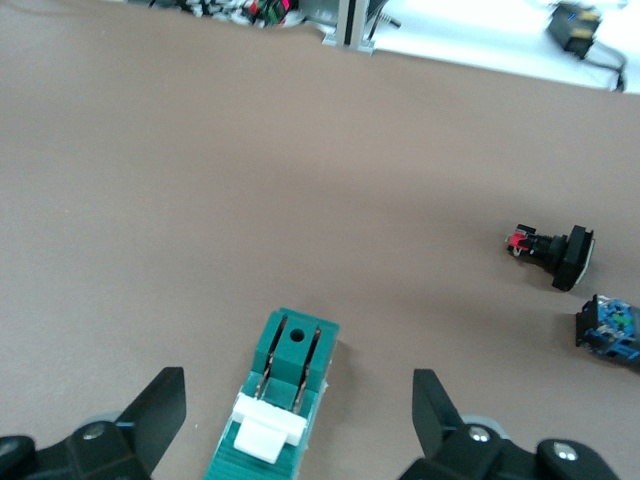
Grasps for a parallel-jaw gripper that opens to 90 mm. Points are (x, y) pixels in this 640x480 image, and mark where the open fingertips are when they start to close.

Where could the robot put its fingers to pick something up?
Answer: [[500, 227], [590, 284]]

